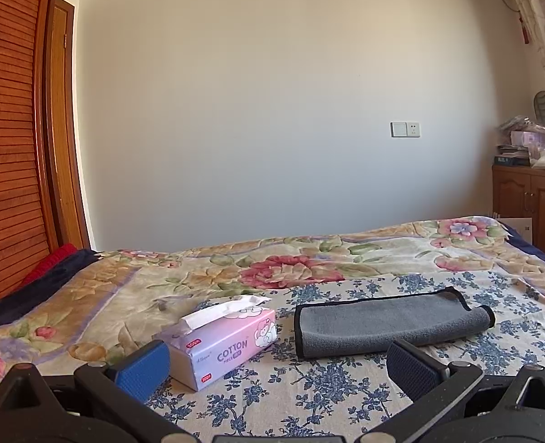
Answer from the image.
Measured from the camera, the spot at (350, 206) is 6.1 ft away.
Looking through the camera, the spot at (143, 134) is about 6.0 ft away.
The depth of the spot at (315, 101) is 5.8 ft.
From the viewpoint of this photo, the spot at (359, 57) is 5.6 ft away.
